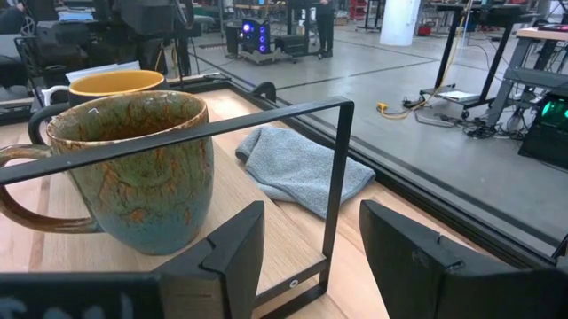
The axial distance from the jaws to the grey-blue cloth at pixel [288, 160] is 307 millimetres.
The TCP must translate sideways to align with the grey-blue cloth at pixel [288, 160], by 5 millimetres left.
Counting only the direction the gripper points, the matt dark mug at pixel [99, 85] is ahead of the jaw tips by 204 millimetres.
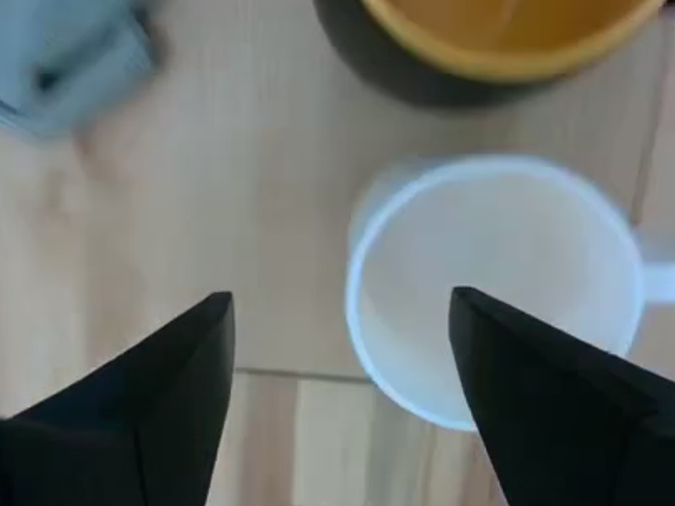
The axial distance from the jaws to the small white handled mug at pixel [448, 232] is 149 millimetres.
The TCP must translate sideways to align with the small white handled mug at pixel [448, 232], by 67 millimetres right.
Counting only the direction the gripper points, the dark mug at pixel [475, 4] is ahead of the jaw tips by 196 millimetres.
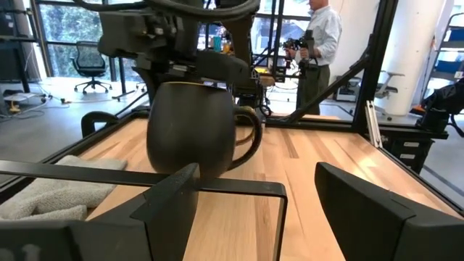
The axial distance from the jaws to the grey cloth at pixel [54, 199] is 171 millimetres.
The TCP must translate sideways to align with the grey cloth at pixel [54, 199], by 258 millimetres left.
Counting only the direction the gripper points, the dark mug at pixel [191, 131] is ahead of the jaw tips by 135 millimetres.
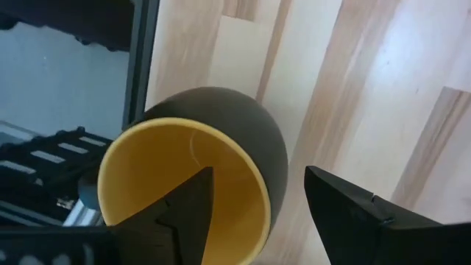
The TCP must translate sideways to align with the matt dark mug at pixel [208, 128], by 22 millimetres left.
